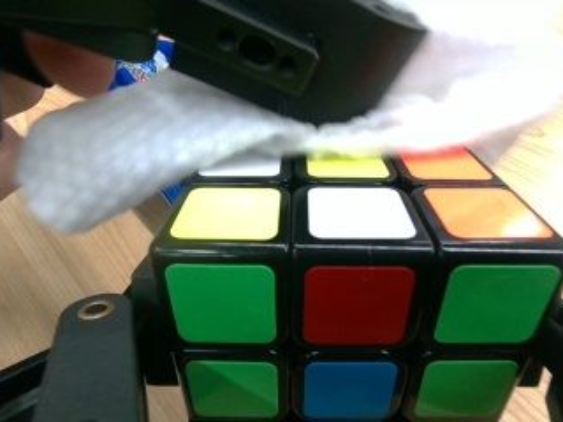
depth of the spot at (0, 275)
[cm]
17.5 cm
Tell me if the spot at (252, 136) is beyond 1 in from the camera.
yes
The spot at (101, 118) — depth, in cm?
6.8 cm
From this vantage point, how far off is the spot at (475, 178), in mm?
61 mm
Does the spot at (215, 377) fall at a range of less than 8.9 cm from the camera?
yes
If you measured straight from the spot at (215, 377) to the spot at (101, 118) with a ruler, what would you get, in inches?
1.9 in
